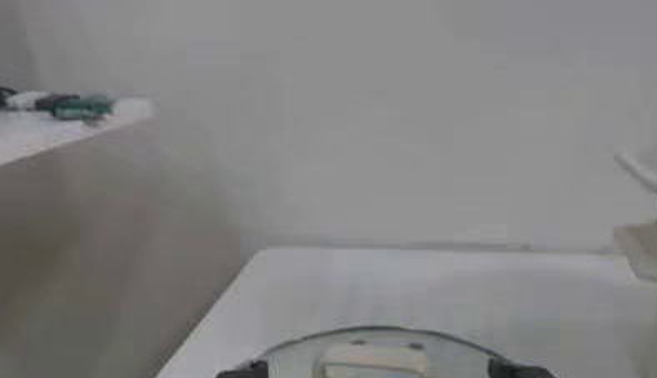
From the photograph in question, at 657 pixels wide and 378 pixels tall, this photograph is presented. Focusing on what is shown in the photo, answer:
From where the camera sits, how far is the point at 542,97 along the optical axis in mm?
636

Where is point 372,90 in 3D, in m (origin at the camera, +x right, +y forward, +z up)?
(0.054, 0.677, 0.117)

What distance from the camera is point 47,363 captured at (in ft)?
2.982

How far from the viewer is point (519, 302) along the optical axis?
0.559 metres

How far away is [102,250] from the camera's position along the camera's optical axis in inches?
32.35

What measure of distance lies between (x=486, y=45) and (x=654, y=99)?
198 mm

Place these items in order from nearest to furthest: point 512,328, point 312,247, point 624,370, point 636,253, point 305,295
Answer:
1. point 636,253
2. point 624,370
3. point 512,328
4. point 305,295
5. point 312,247

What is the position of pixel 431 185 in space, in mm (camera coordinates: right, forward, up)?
(130, 694, 3)

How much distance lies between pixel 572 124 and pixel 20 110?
608mm

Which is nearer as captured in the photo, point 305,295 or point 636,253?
point 636,253

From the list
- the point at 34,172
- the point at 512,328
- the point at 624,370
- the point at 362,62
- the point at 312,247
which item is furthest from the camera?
the point at 34,172

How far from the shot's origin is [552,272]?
0.622 meters

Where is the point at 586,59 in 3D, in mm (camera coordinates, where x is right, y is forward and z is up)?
(288, 614, 144)

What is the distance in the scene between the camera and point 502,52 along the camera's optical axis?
0.632 m

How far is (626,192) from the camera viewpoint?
0.644 m

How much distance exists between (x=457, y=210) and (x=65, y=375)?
0.703m

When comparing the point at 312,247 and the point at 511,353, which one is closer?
the point at 511,353

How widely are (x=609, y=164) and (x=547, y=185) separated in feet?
0.241

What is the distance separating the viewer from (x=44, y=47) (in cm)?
75.3

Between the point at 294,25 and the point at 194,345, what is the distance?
38.7cm

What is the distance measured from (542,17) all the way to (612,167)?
7.61 inches

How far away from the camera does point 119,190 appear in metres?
0.788

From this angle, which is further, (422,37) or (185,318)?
(185,318)
